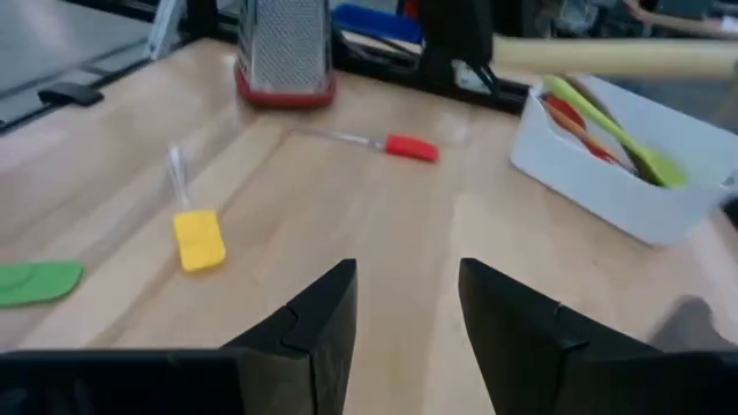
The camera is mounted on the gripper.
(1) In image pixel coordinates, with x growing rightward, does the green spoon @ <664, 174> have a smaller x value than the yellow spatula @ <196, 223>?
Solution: no
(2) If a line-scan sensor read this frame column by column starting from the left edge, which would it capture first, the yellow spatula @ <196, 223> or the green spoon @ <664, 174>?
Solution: the yellow spatula
